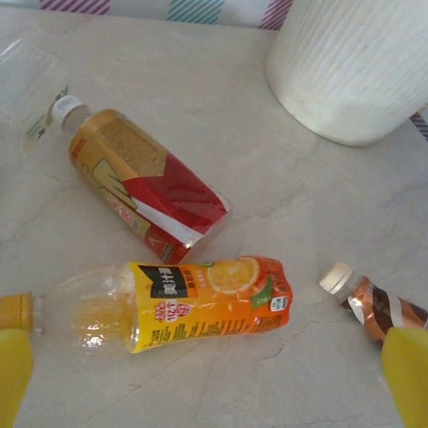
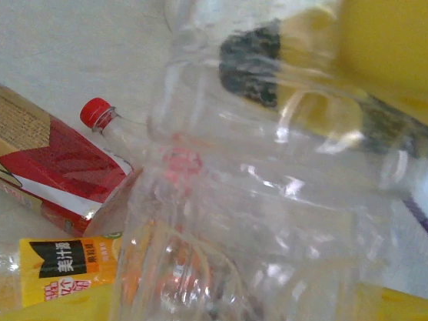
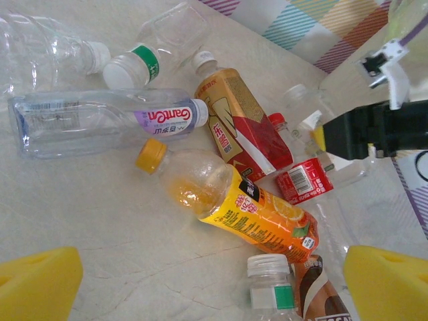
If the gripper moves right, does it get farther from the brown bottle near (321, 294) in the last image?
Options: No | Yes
No

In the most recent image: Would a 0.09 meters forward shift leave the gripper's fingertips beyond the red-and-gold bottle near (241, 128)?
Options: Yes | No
No

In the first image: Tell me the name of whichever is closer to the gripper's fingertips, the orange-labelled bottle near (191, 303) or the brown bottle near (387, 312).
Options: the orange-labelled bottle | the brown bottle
the orange-labelled bottle

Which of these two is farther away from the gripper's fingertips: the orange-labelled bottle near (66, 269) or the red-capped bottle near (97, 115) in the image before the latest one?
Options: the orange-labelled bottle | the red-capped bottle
the red-capped bottle

